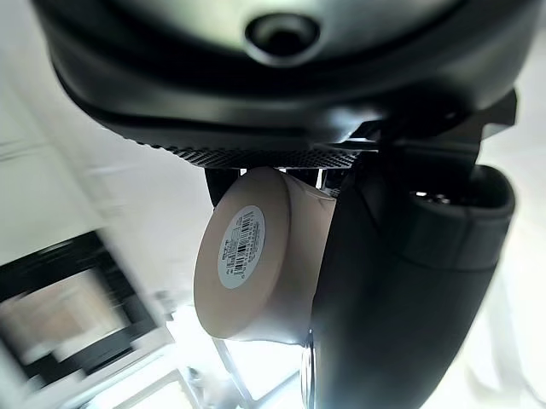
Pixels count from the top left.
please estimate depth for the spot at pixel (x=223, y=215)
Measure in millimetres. 117 millimetres.
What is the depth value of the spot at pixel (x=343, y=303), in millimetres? 69 millimetres.
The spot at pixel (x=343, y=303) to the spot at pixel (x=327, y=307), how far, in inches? 0.3 inches.
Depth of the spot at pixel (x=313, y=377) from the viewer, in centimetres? 8.2 centimetres.
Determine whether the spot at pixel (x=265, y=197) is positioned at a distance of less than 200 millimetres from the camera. Yes.
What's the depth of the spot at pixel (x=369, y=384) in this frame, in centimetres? 7.0 centimetres.
